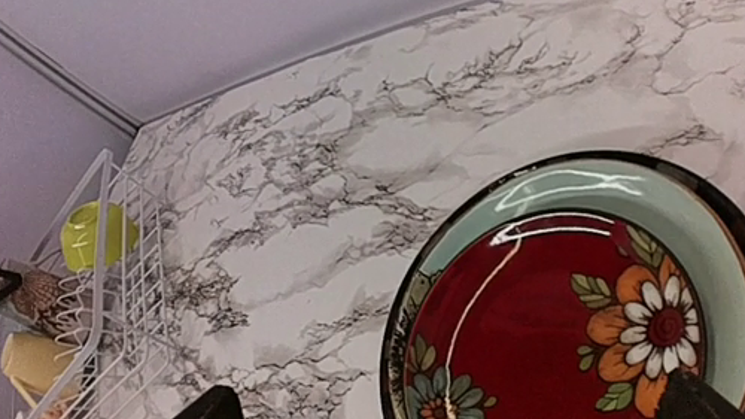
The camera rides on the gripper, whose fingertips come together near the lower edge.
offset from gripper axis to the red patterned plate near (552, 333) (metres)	right: 0.05, then down: 0.10
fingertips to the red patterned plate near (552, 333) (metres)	0.16
